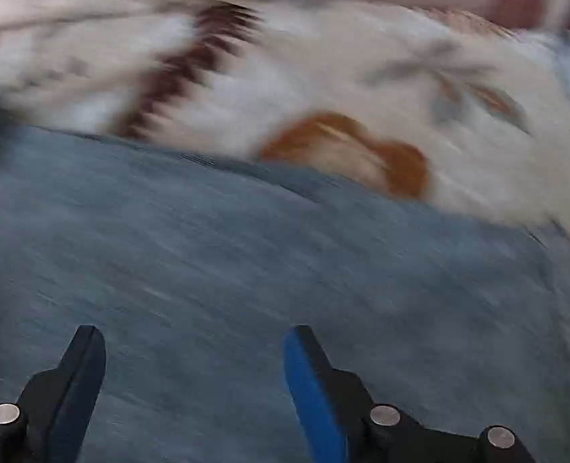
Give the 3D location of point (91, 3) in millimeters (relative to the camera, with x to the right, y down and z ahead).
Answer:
(-158, -202, 295)

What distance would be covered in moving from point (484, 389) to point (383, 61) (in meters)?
0.264

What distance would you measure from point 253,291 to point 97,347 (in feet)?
0.309

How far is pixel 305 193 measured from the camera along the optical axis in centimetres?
21.3

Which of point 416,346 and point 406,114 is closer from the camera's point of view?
point 416,346

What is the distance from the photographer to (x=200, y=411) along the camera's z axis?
6.15 inches

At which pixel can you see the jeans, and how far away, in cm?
[166, 291], 17.6 cm

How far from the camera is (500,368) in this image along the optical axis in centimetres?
17.6

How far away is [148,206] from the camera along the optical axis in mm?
196

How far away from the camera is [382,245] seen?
20.5 centimetres

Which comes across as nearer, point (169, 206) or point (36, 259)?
point (36, 259)

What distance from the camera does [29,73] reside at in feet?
0.856

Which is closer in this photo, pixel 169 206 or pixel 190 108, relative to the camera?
pixel 169 206

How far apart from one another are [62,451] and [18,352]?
0.108 meters

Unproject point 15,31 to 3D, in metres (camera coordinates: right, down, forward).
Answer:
(-0.234, -0.186, 0.286)

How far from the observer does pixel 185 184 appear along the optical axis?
0.669 ft

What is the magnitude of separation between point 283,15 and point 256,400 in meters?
0.324

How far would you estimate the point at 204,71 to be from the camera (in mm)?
279
